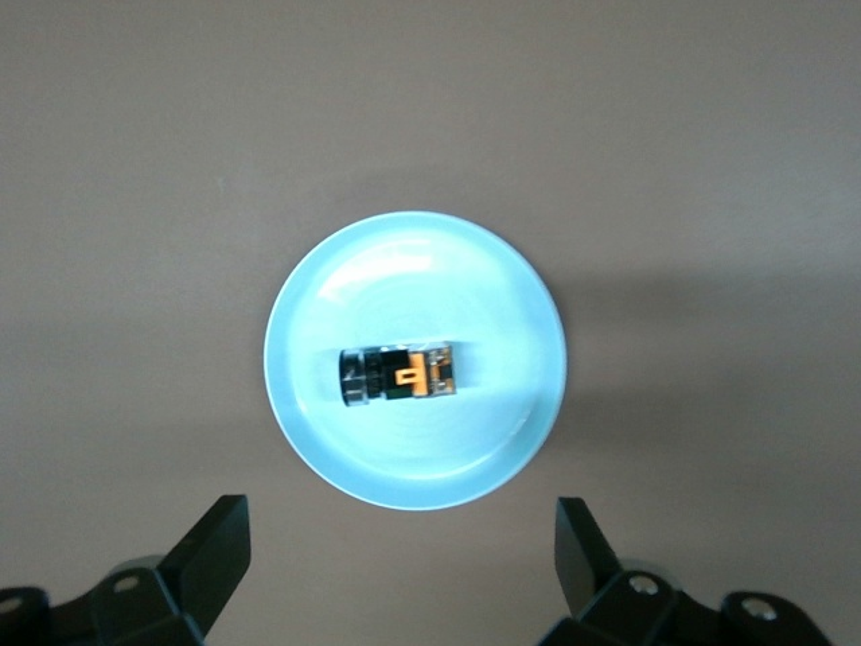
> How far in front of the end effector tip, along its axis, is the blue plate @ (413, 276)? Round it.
7 in
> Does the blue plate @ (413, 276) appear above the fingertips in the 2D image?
yes
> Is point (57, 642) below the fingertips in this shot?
yes
